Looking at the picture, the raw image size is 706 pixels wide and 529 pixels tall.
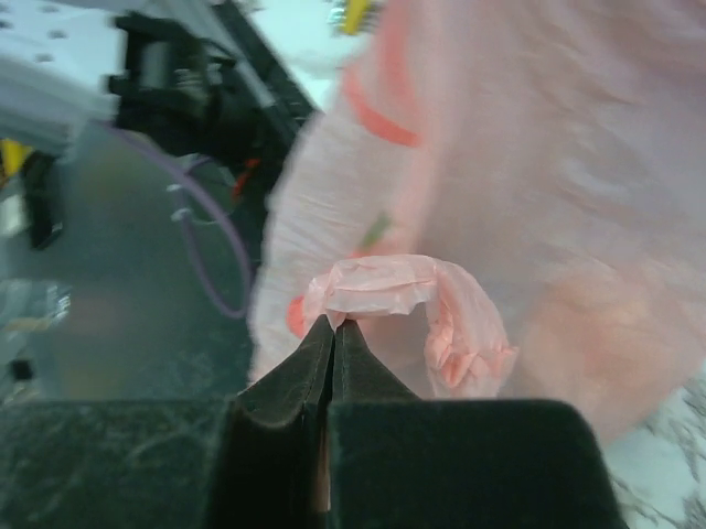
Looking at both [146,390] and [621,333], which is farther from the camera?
[146,390]

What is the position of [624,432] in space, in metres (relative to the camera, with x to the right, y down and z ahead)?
(0.159, 0.098, 0.253)

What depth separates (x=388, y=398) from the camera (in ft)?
0.26

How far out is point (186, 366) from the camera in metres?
0.45

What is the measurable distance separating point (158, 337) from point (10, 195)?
0.43 metres

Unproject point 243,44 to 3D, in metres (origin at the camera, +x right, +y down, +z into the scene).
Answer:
(-0.123, -0.242, 0.468)

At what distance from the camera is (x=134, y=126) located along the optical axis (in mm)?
330

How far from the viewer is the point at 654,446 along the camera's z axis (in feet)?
0.83

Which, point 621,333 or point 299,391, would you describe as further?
point 621,333

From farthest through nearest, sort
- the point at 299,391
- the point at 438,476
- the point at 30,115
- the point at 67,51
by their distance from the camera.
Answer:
the point at 30,115 > the point at 67,51 > the point at 299,391 > the point at 438,476

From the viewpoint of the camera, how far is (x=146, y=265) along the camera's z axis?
502 mm

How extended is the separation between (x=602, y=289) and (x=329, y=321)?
0.18 m

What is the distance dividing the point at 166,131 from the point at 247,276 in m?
0.15

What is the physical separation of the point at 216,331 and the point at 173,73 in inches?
9.42

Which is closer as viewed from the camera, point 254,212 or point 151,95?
point 151,95

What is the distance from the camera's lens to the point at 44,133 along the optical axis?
1.956ft

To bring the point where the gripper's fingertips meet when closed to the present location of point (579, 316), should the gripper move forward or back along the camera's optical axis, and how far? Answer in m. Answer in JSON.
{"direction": "forward", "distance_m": 0.096}

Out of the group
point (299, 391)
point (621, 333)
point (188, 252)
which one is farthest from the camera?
point (188, 252)

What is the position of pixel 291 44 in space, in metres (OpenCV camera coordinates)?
(-0.064, -0.222, 0.429)

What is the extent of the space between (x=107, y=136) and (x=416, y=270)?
0.58 metres

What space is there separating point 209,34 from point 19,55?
0.880 feet

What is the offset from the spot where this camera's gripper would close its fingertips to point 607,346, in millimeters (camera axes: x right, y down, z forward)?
(146, 25, 89)

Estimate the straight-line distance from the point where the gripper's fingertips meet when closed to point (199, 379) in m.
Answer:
0.34

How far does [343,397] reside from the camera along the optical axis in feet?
0.26

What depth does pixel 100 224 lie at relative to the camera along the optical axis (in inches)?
21.92

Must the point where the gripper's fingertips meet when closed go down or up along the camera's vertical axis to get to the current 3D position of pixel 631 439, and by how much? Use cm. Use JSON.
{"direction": "down", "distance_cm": 8.5}

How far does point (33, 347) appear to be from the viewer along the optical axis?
0.60 metres
